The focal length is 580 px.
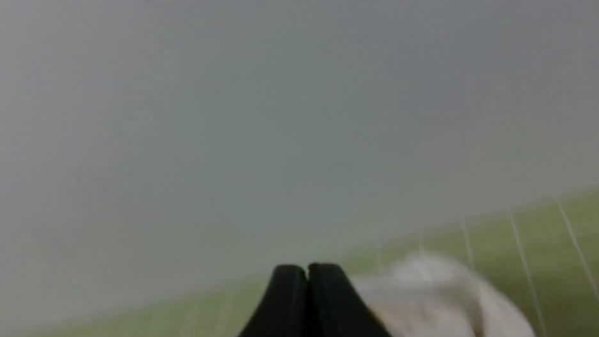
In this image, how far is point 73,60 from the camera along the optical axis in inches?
20.03

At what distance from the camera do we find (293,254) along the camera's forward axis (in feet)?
2.046

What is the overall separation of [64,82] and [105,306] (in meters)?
0.271

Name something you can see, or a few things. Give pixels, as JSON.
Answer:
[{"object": "wall", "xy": [186, 76]}]

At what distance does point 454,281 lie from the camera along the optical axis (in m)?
0.405

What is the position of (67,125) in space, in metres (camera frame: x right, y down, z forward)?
(-0.223, -0.041, 0.548)

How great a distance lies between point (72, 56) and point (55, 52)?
0.61 inches

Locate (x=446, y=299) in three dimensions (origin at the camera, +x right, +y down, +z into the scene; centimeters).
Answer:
(9.8, 8.6, 39.2)

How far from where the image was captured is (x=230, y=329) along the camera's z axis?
0.565m

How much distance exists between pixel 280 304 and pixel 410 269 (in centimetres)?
34.7

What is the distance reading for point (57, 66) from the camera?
513mm

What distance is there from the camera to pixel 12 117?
0.544 metres

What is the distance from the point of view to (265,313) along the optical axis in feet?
0.314

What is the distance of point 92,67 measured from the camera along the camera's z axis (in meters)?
0.512
